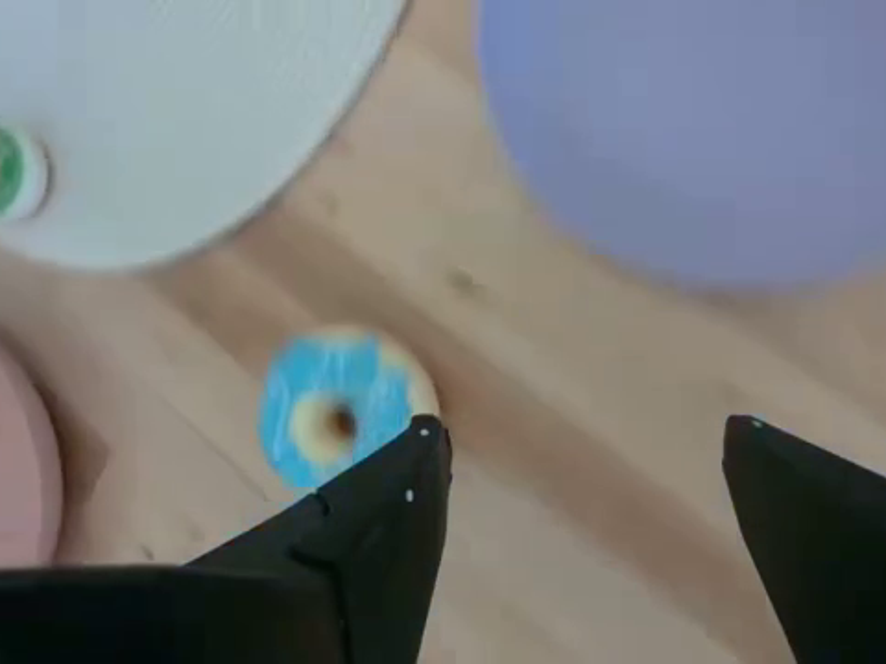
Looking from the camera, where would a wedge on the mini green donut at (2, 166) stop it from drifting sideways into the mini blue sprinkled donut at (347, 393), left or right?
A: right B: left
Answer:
A
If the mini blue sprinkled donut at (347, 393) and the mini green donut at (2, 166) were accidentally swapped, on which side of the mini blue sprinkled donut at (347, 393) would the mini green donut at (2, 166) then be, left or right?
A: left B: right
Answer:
B
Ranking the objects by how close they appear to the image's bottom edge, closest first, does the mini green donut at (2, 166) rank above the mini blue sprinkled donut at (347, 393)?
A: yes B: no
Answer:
B
